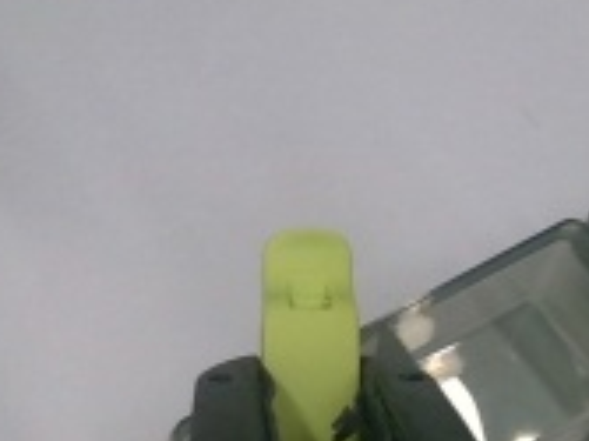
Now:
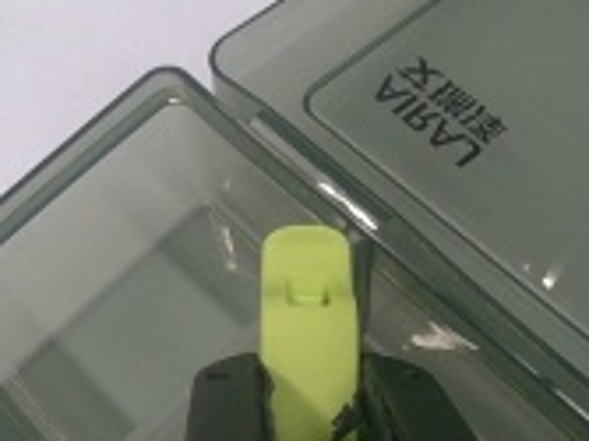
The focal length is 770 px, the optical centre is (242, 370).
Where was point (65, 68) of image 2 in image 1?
[441, 183]
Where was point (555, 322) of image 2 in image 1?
out of view
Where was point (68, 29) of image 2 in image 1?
[446, 156]
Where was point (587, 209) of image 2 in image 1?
out of view
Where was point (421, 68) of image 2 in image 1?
out of view
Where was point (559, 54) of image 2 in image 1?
out of view
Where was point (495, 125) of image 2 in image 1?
out of view
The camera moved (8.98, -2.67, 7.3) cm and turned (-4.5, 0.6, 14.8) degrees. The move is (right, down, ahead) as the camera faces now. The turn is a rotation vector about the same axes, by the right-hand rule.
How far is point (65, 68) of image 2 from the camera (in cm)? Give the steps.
Match in image 1: (441, 183)
Lens distortion: small
Without the rotation = (441, 183) rotated by (4.5, -0.6, -14.8) degrees = (374, 74)
Parallax in x = 374 - 65 = 309 px
Pixels from centre = 374 - 242 = 132 px
Depth = (focal length · move right - pixels from centre · move ahead) / parallax = (770 · 8.98 - 132 · 7.3) / 309 = (6914.6 - 963.6) / 309 = 5951 / 309 = 19.3 cm
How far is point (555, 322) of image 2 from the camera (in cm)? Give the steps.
Match in image 1: out of view, so can't triangulate
Estimated depth ≈ 14.6 cm
